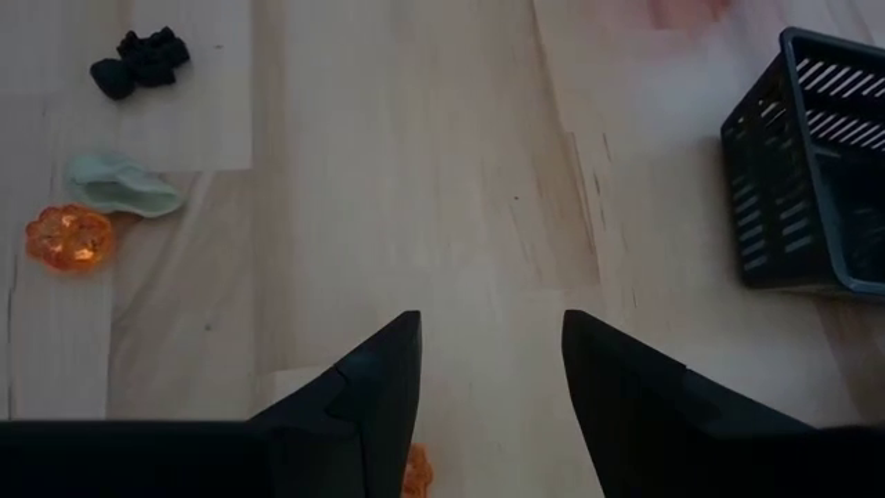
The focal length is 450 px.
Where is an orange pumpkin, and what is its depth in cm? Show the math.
Location: (72, 242)
Opposite edges: (70, 205), (70, 270)
Apparent span = 270 − 205 = 65 px
Physical span ≈ 2.2 cm
Distance from the camera = focal length × physical span / apparent span = 450 × 2.2 / 65 = 15.2 cm
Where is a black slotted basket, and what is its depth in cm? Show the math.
Location: (804, 129)
Opposite edges: (802, 29), (802, 289)
Apparent span = 289 − 29 = 260 px
Physical span ≈ 10.7 cm
Distance from the camera = focal length × physical span / apparent span = 450 × 10.7 / 260 = 18.5 cm
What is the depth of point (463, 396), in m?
0.167
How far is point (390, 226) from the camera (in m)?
0.182
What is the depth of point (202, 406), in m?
0.149
